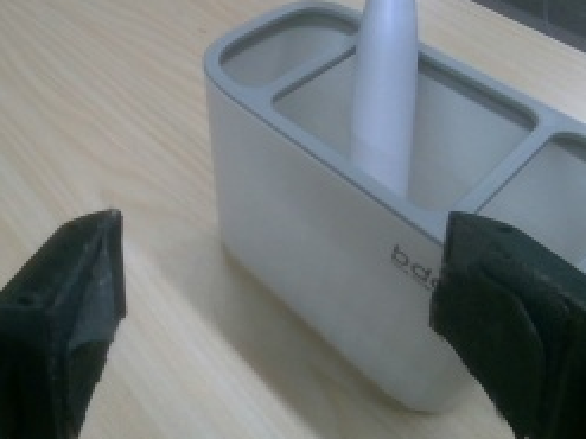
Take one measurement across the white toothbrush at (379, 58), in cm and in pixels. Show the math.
Physical size ≈ 2.1 cm
Edge pixels: (356, 57), (415, 61)
Apparent size = √((415 - 356)² + (61 - 57)²) = 59 px
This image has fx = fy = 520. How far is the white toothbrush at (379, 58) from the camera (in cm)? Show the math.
Depth = focal length × physical size / apparent size = 520 × 2.1 / 59 = 18.5 cm
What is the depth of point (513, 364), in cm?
7.6
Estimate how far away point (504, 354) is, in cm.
7.9
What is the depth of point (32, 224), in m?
0.28
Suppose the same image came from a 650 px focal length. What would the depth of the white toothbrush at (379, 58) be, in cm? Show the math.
Depth = focal length × physical size / apparent size = 650 × 2.1 / 59 = 23.1 cm
